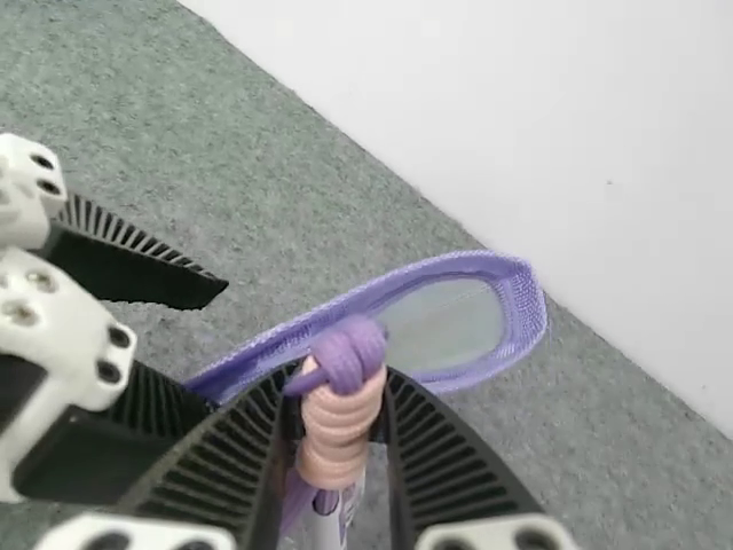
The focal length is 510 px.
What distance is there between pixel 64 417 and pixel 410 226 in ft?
1.350

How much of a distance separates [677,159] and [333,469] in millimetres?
408

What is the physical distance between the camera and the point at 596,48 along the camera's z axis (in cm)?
38.6

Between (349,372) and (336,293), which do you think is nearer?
(349,372)

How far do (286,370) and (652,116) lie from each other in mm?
391

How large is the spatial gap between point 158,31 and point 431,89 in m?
0.260

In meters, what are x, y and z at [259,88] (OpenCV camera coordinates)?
(-0.115, -0.182, 0.504)

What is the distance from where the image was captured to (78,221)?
142 millimetres

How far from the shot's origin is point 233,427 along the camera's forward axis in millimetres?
96

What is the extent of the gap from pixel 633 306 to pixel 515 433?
7.52 inches

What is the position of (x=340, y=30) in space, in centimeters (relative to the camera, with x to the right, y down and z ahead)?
(-3.3, -21.7, 45.8)

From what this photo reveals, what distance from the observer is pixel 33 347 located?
0.100 m

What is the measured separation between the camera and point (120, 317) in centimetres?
32.8

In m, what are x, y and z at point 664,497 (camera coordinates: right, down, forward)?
(0.254, 0.197, 0.459)

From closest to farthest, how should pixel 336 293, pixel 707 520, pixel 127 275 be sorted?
pixel 127 275
pixel 336 293
pixel 707 520

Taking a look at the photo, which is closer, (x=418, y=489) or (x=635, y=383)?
(x=418, y=489)

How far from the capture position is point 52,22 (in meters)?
0.431

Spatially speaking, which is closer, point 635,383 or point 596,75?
point 596,75

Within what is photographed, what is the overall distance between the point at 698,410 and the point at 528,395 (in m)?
0.231

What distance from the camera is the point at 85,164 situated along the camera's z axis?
1.230 ft

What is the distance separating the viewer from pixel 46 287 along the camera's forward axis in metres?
0.112

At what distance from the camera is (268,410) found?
10.6 centimetres

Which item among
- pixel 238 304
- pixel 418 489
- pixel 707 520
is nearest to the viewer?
pixel 418 489
